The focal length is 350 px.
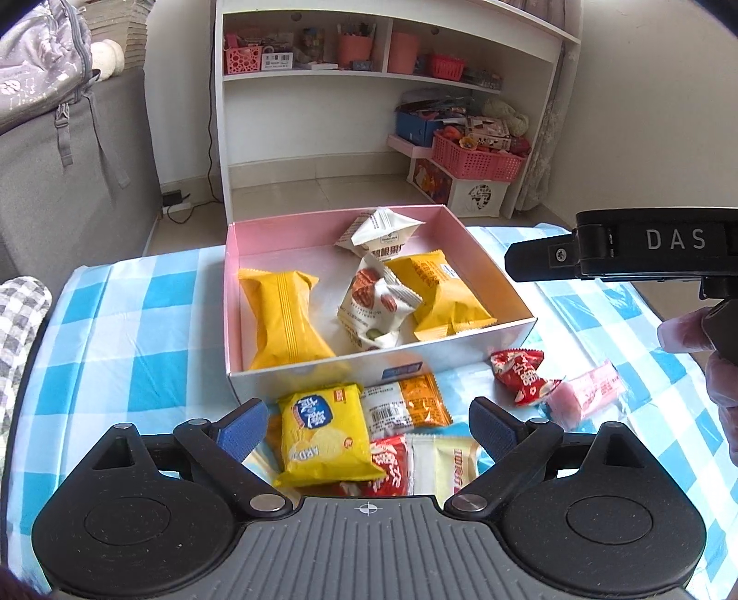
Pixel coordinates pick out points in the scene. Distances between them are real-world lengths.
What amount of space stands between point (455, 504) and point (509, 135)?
3.733 ft

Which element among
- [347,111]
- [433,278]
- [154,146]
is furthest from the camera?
[347,111]

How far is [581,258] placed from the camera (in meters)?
0.109

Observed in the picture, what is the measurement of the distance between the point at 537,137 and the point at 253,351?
113.0 cm

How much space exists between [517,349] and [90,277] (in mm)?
469

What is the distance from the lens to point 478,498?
0.062 m

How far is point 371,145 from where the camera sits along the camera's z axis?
122.8cm

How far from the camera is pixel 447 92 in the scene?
1.066m

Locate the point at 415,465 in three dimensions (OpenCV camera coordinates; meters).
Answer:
(0.030, 0.096, 0.214)

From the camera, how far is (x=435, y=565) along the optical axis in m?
0.044

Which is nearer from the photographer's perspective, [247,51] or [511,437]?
[511,437]

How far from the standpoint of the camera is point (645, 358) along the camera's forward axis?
0.316 meters

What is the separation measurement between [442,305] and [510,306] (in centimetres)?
7.8

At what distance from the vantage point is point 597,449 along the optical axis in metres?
0.070

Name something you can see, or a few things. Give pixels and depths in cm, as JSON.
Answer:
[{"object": "white-orange packet", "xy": [406, 406], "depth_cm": 24.7}, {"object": "red candy", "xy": [521, 374], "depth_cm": 25.0}, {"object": "red packet", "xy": [392, 466], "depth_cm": 19.2}, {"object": "cream packet", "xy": [454, 466], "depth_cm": 21.3}, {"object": "blue-checked tablecloth", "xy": [138, 333], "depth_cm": 26.9}, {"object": "pink packet", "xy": [586, 397], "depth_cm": 24.2}]

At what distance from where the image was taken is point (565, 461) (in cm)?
7.9

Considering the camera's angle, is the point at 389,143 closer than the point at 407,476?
No

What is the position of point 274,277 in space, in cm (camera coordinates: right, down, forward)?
(-7.9, -3.5, 27.5)
